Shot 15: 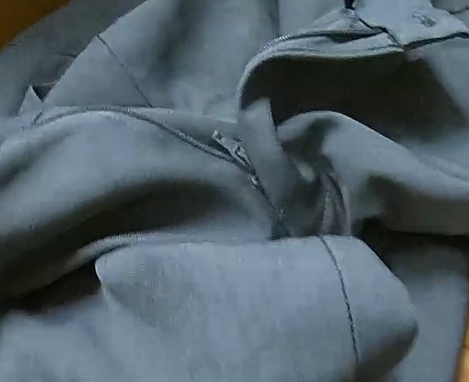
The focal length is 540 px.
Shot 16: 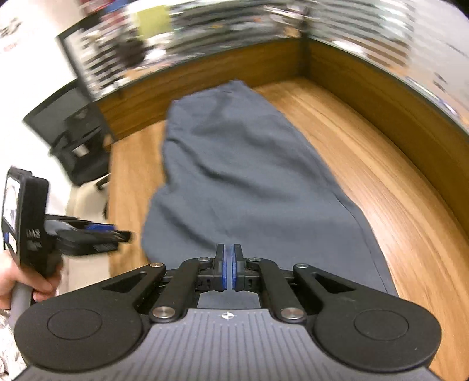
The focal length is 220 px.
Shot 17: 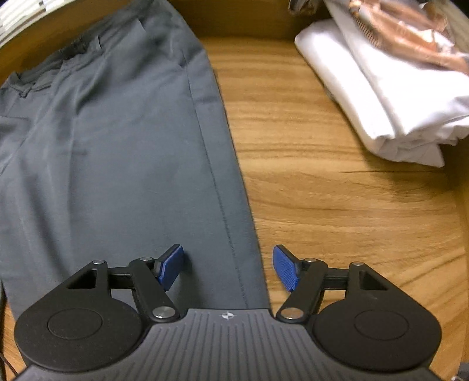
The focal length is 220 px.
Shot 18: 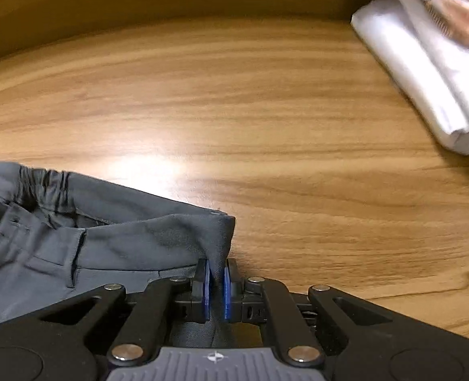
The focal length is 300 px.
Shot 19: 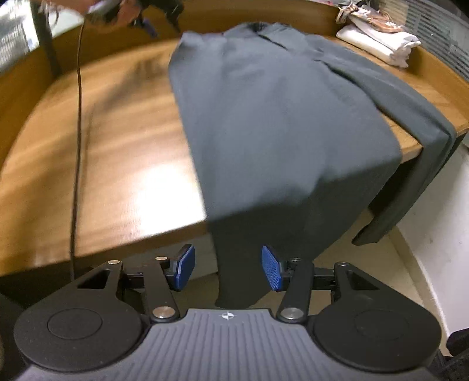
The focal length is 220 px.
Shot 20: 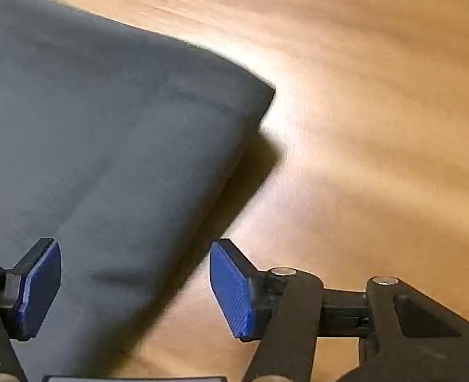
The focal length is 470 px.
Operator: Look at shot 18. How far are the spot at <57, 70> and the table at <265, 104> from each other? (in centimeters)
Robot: 25.4cm
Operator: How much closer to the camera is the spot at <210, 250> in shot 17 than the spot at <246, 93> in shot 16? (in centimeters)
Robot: 33.7cm
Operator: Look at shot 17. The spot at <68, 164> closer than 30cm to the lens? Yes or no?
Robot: yes
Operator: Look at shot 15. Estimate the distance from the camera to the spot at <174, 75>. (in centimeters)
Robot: 26.9cm
